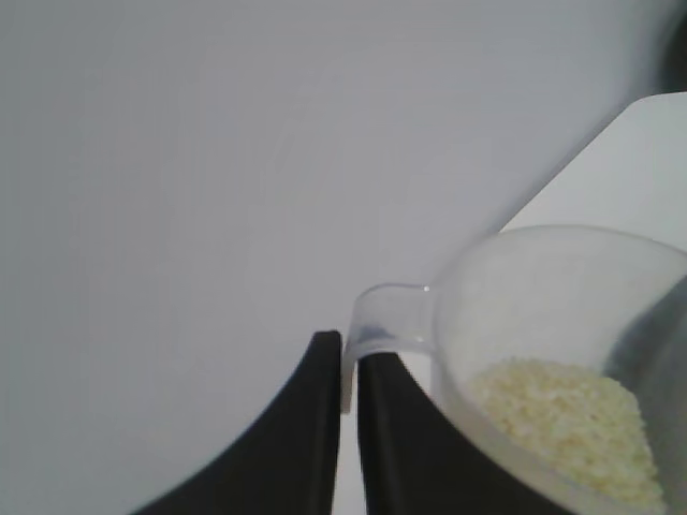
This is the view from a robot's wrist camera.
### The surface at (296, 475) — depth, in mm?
68 millimeters from the camera.

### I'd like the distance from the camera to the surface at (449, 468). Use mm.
70 millimeters.

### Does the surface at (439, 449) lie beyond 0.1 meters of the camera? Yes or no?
no

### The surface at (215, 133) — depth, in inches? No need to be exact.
14 inches.

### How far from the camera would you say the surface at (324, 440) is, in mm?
Depth: 79 millimeters.

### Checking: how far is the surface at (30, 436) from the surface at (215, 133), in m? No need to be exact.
Roughly 0.21 meters.

